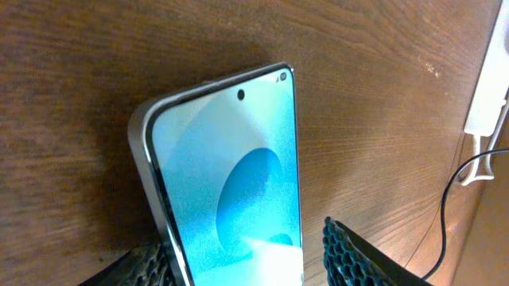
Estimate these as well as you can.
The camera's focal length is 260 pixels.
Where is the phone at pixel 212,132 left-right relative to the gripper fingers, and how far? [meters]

left by 0.012 m

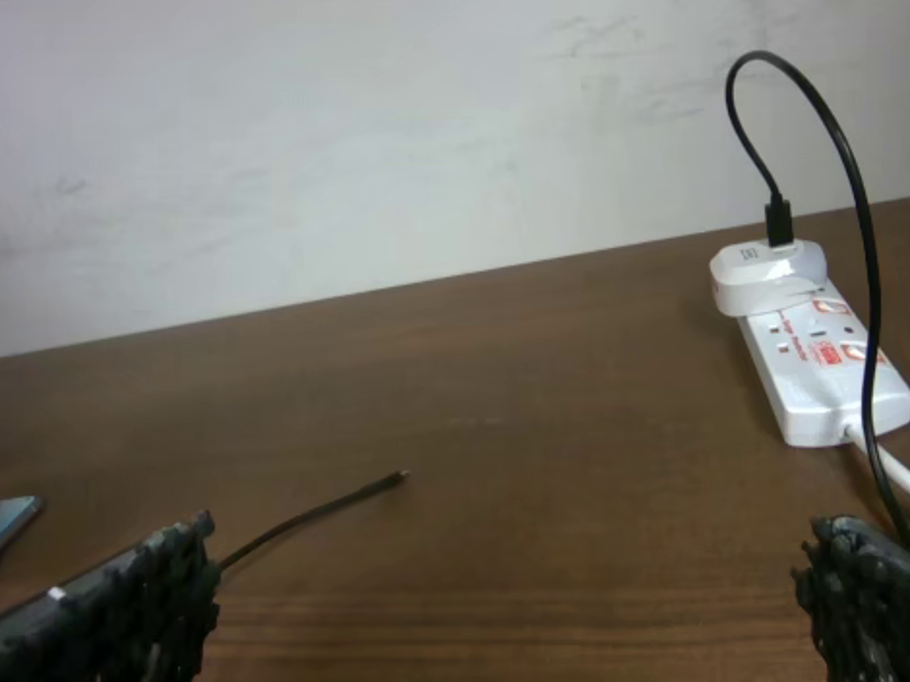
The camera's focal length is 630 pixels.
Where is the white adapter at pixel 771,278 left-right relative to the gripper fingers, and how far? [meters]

right by 0.160 m

